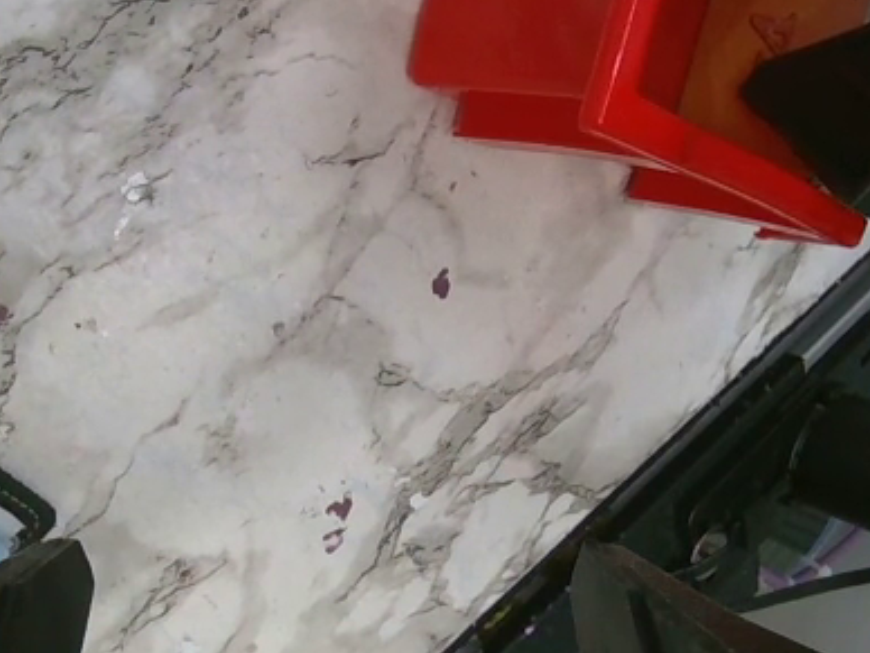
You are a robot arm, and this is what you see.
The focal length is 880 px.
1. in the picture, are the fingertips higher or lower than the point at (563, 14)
lower
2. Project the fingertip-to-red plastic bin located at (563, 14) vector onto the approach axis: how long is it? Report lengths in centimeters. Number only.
13.0
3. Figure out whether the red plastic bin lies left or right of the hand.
right
